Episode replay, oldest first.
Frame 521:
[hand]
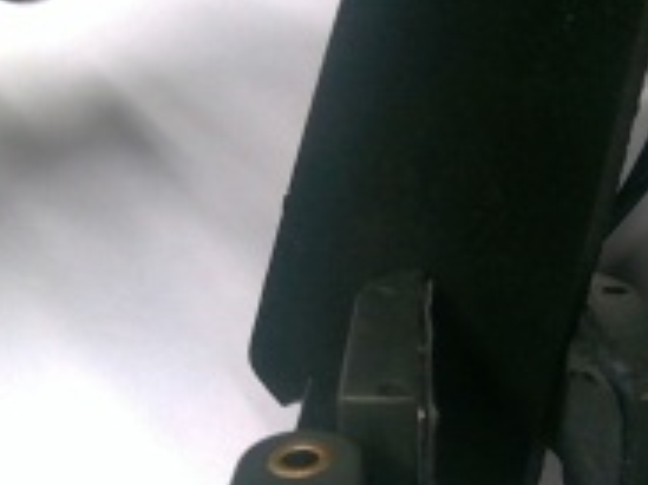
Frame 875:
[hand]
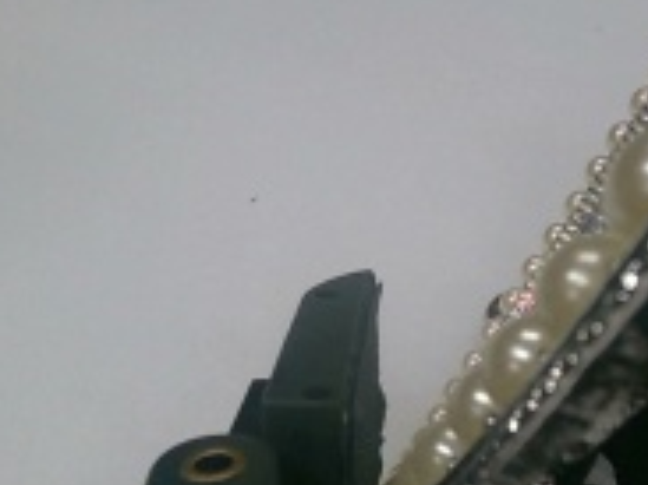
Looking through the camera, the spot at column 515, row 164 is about nine inches away.
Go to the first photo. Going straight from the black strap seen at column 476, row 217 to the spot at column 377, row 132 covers one inch.
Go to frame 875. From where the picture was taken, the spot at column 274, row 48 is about twelve inches away.
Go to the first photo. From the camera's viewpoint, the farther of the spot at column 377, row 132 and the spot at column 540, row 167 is the spot at column 377, row 132.
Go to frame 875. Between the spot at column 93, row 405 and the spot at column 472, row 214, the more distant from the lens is the spot at column 472, row 214.
